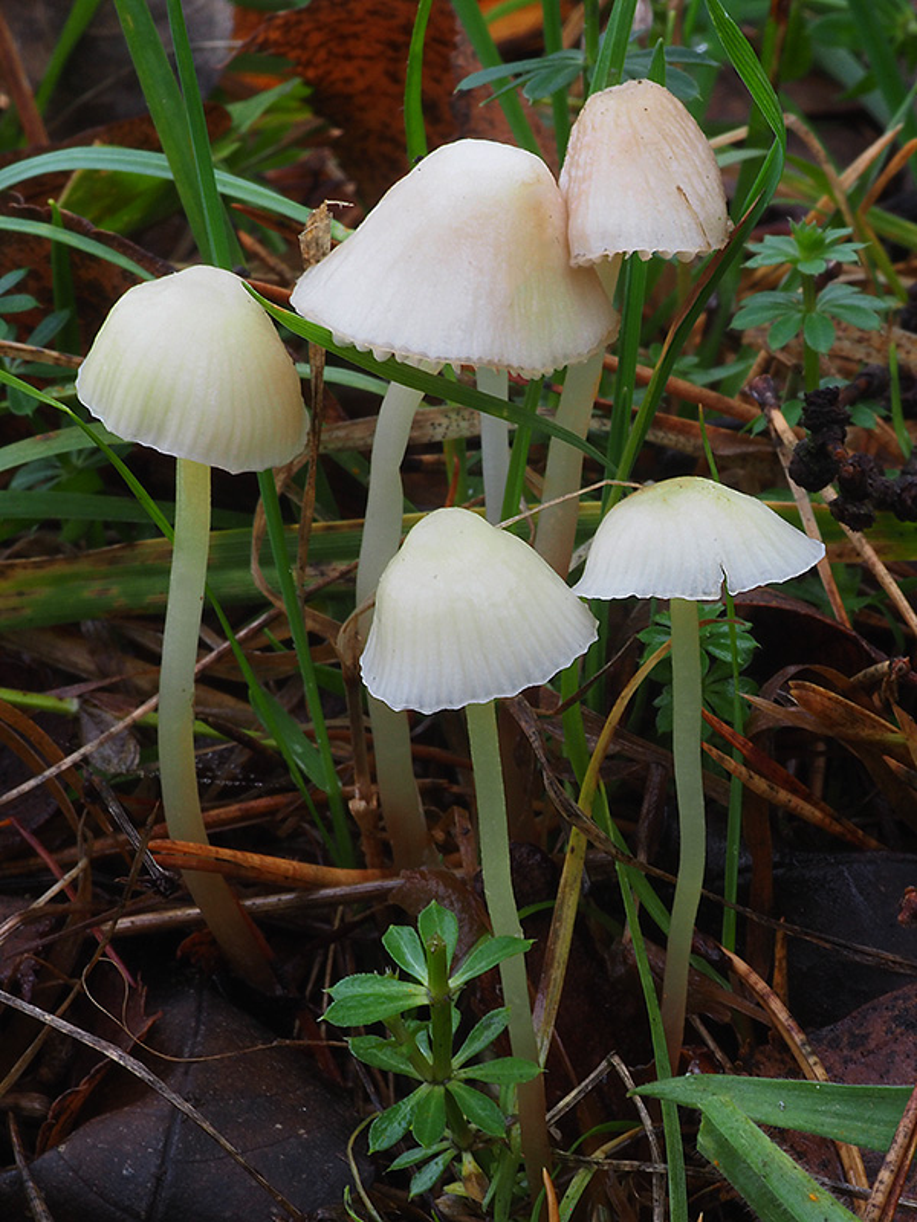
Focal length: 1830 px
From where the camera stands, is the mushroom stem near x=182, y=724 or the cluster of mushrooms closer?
The cluster of mushrooms, by the look of it.

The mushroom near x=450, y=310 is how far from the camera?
Depth: 14.9 cm.

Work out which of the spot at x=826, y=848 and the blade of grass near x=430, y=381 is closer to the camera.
The blade of grass near x=430, y=381, it seems.

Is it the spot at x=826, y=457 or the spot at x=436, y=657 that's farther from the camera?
My answer is the spot at x=826, y=457.

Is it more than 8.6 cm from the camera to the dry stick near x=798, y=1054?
yes

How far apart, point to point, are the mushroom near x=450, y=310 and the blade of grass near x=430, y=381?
~1.1 cm

